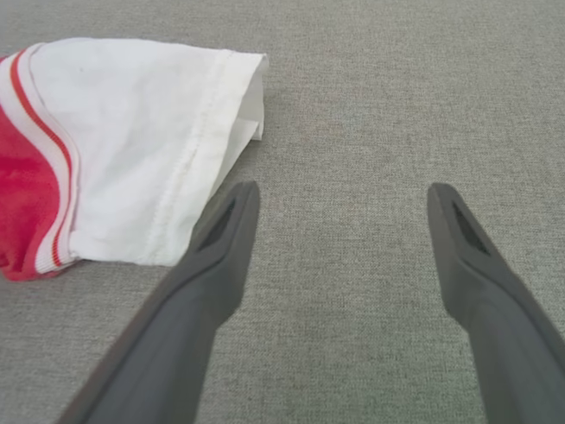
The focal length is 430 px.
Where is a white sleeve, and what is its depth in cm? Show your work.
Position in the image: (152, 102)
Edge pixels: (137, 262), (149, 41)
Size in the image = √((149 − 137)² + (262 − 41)²) = 221 px
True size ≈ 9.1 cm
Depth = focal length × true size ÷ size in the image = 430 × 9.1 ÷ 221 = 17.7 cm
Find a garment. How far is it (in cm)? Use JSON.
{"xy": [41, 158], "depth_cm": 17.8}
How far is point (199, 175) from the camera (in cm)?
17.3
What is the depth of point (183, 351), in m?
0.066
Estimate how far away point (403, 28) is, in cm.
29.1
